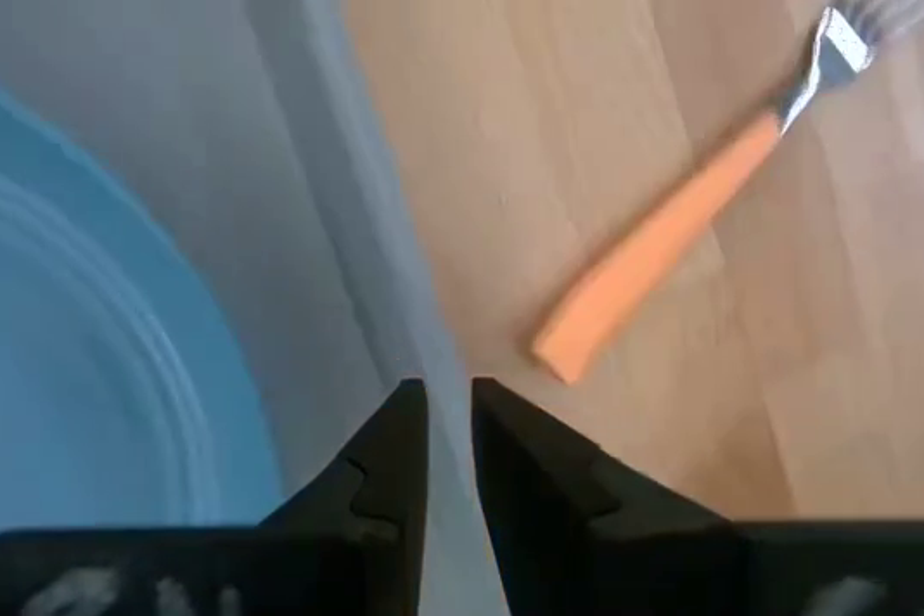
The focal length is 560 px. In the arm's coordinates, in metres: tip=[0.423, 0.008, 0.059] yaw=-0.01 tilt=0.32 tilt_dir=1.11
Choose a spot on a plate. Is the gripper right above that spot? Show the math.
Plate: pixel (2, 346)
Spot straight below the gripper: (407, 355)
Offset right in the image ≈ -0.119 m
Offset up in the image ≈ 0.003 m
Image right, in the arm's axes = (cos(yaw), sin(yaw)) = (cos(-0.01), sin(-0.01)) = (1.000, -0.010)
Image up, in the arm's axes = (-sin(yaw), cos(yaw)) = (0.010, 1.000)
Move = offset right × image right + offset up × image up = -0.119 × (1.000, -0.010) + 0.003 × (0.010, 1.000) = (-0.119, 0.004) m
New position = tip + move = (0.423, 0.008) + (-0.119, 0.004) = (0.304, 0.012) m
Length of the move = √((-0.119)² + 0.004²) = 0.119 m
Lined up (within 0.02 m)? 0.119 ≥ 0.02, so no
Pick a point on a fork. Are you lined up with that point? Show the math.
Fork: pixel (660, 225)
Spot straight below the gripper: (407, 355)
Offset right in the image ≈ 0.089 m
Offset up in the image ≈ 0.041 m
Image right, in the arm's axes = (cos(yaw), sin(yaw)) = (cos(-0.01), sin(-0.01)) = (1.000, -0.010)
Image up, in the arm's axes = (-sin(yaw), cos(yaw)) = (0.010, 1.000)
Move = offset right × image right + offset up × image up = 0.089 × (1.000, -0.010) + 0.041 × (0.010, 1.000) = (0.089, 0.040) m
New position = tip + move = (0.423, 0.008) + (0.089, 0.040) = (0.512, 0.048) m
Length of the move = √(0.089² + 0.040²) = 0.098 m
Lined up (within 0.02 m)? 0.098 ≥ 0.02, so no
